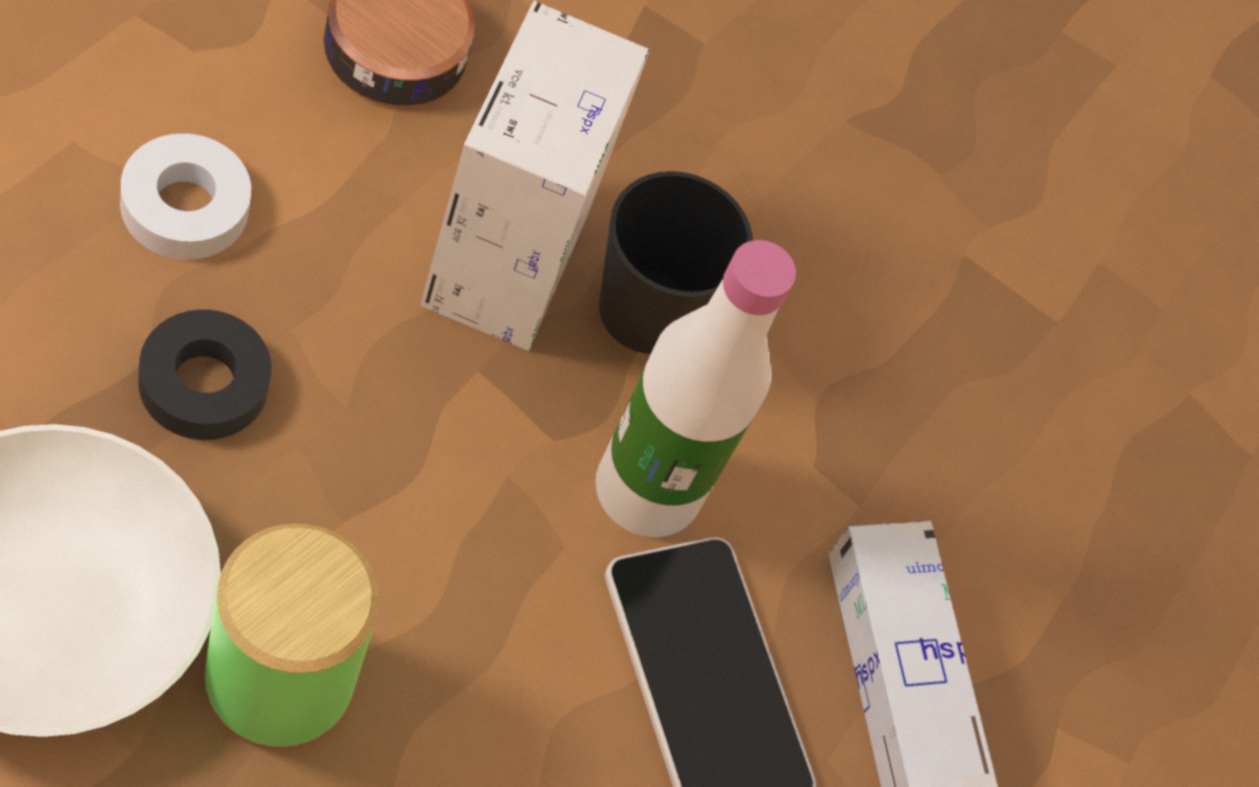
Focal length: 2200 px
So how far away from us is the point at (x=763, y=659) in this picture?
approx. 116 cm
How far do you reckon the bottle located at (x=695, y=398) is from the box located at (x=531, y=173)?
approx. 14 cm
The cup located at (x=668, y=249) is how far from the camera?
approx. 124 cm
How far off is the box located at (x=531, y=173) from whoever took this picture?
approx. 109 cm
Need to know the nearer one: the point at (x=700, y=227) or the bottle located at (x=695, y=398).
the bottle located at (x=695, y=398)
